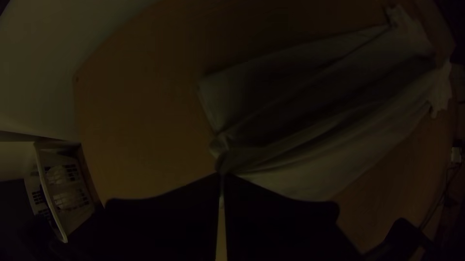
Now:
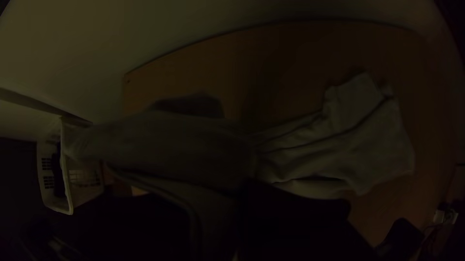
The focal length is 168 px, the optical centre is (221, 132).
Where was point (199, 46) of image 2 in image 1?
[139, 16]
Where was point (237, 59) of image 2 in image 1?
[181, 13]
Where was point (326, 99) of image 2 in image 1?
[301, 27]
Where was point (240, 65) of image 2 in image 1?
[184, 18]
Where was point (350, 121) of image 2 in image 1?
[339, 47]
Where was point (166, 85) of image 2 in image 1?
[110, 67]
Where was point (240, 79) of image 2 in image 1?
[187, 30]
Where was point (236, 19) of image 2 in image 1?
out of view
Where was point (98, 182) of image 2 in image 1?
[86, 202]
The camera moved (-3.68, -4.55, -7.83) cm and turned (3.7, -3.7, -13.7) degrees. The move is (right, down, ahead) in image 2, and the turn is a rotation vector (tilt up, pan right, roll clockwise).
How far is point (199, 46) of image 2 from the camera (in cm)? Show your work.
Match in image 1: (139, 16)
Lens distortion: too large to triangulate
Estimated depth ≈ 33.9 cm
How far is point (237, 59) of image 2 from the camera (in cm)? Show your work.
Match in image 1: (181, 13)
Lens distortion: too large to triangulate
Estimated depth ≈ 31.4 cm
